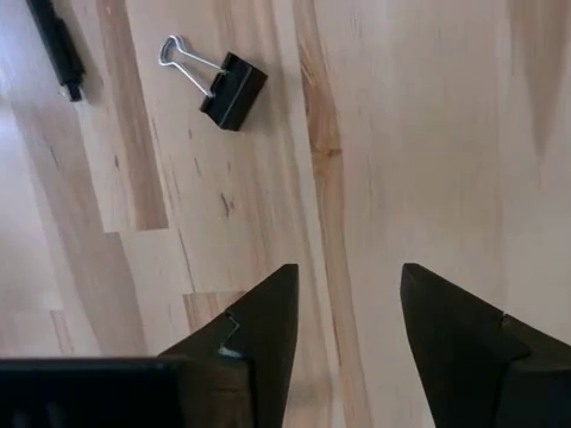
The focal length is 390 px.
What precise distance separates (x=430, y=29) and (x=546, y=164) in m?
0.081

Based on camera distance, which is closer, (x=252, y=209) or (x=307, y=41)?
(x=307, y=41)

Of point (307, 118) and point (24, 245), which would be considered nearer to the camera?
point (307, 118)

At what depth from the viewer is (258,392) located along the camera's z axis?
2.37 inches

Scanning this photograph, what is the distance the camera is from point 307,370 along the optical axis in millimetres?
221

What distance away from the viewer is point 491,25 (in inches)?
6.29

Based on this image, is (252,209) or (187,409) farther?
(252,209)

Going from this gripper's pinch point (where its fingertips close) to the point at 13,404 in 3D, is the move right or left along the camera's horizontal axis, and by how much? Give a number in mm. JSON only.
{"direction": "left", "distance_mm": 45}

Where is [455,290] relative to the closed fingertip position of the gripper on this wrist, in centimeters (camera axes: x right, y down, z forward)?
(1.7, -0.3, -2.5)

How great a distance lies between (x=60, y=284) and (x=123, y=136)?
110 millimetres

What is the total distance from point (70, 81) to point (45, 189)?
0.070m

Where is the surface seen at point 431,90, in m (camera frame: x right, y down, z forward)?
(0.067, -0.057, 0.172)

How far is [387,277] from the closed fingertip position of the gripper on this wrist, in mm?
95

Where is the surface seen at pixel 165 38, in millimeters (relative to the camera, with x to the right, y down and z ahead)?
(-61, -90, 205)

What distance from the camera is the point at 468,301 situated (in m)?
0.077

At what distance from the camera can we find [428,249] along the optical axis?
0.613 ft

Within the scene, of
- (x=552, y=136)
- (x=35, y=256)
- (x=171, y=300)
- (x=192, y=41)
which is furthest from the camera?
(x=35, y=256)

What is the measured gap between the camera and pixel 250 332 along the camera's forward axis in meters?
0.066

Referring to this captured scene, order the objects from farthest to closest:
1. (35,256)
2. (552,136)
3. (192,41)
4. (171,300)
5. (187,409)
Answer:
(35,256), (171,300), (192,41), (552,136), (187,409)

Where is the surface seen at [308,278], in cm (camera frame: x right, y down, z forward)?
(1.3, 3.5, 20.9)

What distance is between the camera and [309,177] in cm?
19.8

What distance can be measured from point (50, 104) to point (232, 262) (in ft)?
0.455

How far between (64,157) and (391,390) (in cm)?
23.2

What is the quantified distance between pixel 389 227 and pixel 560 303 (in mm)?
90

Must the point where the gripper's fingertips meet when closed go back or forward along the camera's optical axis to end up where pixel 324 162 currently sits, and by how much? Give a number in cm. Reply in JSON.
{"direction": "forward", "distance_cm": 8.6}

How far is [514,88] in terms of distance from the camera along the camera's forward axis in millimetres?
162

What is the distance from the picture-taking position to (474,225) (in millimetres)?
178
